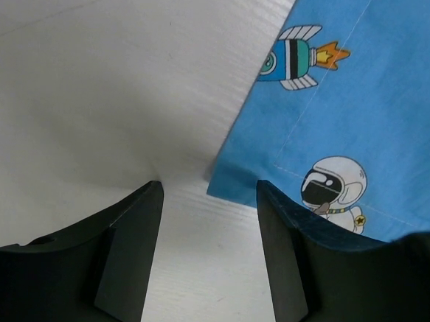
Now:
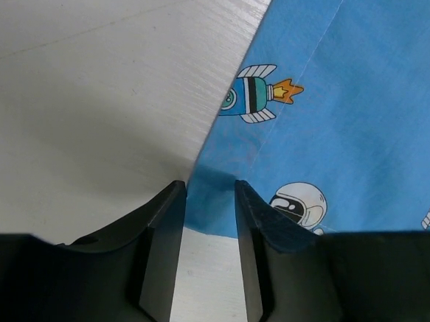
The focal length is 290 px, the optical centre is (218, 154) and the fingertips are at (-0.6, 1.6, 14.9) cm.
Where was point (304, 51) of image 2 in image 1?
[354, 11]
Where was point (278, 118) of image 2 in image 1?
[320, 85]
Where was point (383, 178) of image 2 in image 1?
out of view
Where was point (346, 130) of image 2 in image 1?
[394, 101]
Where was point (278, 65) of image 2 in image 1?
[323, 26]
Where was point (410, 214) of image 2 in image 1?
out of view
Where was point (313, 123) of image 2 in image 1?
[357, 92]
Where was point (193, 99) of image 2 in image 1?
[231, 64]
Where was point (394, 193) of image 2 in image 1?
out of view
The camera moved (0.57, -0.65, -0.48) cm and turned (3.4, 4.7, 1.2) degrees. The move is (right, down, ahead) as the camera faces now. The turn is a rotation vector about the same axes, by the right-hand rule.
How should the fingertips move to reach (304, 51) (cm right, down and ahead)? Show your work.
Same point in image 1: (354, 11)
Lens distortion: small, but the point shifts too little to triangulate reliably
Depth by eye ≈ 13.0 cm
Right of the camera = (x − centre x) × depth / focal length = (304 − 218) × 13.0 / 290 = 3.9 cm
Down from the camera = (y − centre y) × depth / focal length = (51 − 154) × 13.0 / 290 = -4.6 cm
From the fingertips = (right, down, depth) − fingertips = (3.9, -4.6, 13.0) − (-0.6, 1.6, 14.9) = (4.5, -6.2, -1.9) cm
Would the fingertips close on that exact spot? no
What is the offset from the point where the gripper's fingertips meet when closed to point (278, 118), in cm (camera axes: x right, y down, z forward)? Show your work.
Same point in image 1: (320, 85)
Lens distortion: small
Corrected for the turn = (320, 85) rotated by (-3.4, -4.7, -1.2) degrees = (292, 103)
Parallax in y = 103 − 118 = -15 px
Pixels from centre = 103 − 154 = -51 px
Depth = (focal length × move down − pixels from centre × move ahead) / parallax = (290 × (-0.65) − (-51) × (-0.48)) / (-15) = (-188.5 − 24.48) / (-15) = -212.98 / (-15) = 14.2 cm
Right of the camera = (x − centre x) × depth / focal length = (278 − 218) × 14.2 / 290 = 2.9 cm
Down from the camera = (y − centre y) × depth / focal length = (118 − 154) × 14.2 / 290 = -1.8 cm
From the fingertips = (right, down, depth) − fingertips = (2.9, -1.8, 14.2) − (-0.6, 1.6, 14.9) = (3.5, -3.4, -0.7) cm
Would the fingertips close on that exact spot? no
